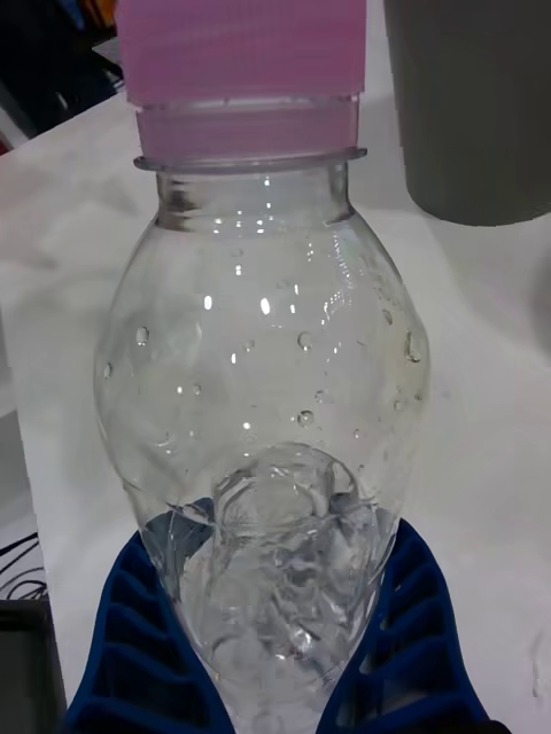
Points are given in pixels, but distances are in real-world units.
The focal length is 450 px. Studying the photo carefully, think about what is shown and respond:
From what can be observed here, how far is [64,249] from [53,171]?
0.20 m

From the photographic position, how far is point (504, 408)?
303 mm

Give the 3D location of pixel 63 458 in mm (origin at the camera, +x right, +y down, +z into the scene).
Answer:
(-170, 72, 368)

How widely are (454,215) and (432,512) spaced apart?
0.26m

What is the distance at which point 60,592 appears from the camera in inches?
12.06

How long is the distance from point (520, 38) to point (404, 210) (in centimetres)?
17.3

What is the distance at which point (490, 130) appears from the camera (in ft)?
1.04

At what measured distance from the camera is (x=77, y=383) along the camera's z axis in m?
0.41

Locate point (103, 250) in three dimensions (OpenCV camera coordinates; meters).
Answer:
(-0.190, -0.137, 0.512)

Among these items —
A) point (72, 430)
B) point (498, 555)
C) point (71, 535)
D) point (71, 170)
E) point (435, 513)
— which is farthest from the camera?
point (71, 170)

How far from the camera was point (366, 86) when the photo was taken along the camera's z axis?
0.57 meters

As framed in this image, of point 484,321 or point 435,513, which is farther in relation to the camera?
point 484,321

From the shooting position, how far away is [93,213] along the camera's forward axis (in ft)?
1.84

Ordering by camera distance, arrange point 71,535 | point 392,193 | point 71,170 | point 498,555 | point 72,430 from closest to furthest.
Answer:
point 498,555, point 71,535, point 72,430, point 392,193, point 71,170

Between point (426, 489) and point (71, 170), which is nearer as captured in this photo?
point (426, 489)

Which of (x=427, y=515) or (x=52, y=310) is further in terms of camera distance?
(x=52, y=310)

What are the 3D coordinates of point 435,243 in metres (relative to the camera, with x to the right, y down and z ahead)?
(0.147, -0.113, 0.400)

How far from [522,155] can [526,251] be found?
0.254ft

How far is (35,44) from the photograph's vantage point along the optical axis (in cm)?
158.6

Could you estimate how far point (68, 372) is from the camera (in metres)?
0.42

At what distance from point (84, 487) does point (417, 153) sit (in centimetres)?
38.0

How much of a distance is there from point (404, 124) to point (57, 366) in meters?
0.38

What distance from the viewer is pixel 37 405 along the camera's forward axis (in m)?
0.41
